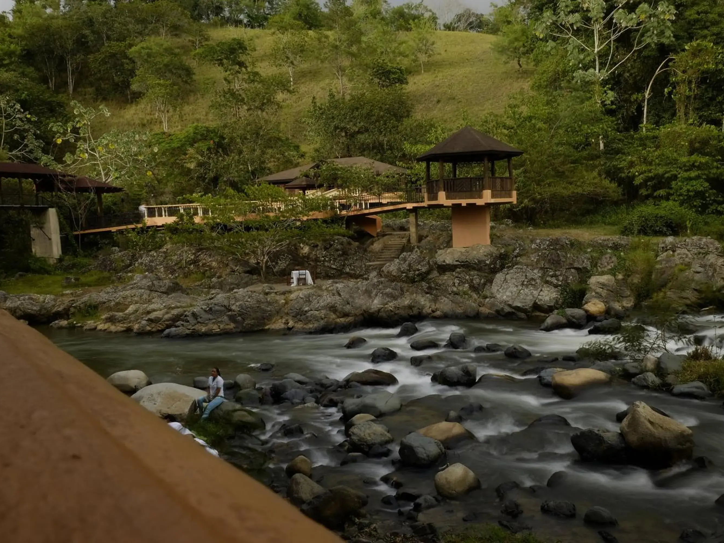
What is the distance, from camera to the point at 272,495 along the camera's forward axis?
761 millimetres

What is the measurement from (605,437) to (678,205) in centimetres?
2133

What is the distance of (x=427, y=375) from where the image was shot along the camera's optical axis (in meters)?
15.2

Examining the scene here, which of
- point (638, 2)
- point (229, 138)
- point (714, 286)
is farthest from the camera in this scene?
point (229, 138)

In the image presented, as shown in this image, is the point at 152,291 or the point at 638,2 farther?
the point at 638,2

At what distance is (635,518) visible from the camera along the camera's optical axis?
26.2ft

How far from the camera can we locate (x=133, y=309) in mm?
23491

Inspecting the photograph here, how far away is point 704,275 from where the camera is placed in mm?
20919

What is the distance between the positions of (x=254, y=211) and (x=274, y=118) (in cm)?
2695

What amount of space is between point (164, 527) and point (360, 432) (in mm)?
10514

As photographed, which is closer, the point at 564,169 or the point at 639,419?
the point at 639,419

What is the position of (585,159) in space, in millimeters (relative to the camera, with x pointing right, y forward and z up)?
(12404, 32684, 6237)

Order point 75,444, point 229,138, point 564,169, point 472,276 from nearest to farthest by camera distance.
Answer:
point 75,444 → point 472,276 → point 564,169 → point 229,138

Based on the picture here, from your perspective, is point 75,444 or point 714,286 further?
point 714,286

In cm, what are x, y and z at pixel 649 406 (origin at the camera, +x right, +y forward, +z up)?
(533, 1090, -250)

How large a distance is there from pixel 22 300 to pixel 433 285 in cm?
1700

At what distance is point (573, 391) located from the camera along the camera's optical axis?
12812 millimetres

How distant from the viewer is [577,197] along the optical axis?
105 feet

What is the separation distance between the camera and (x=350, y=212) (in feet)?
101

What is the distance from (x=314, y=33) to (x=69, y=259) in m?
49.1

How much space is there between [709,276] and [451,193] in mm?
10900

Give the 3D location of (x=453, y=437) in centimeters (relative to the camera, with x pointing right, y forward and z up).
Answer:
(167, 1077, -302)

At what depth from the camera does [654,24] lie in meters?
34.1
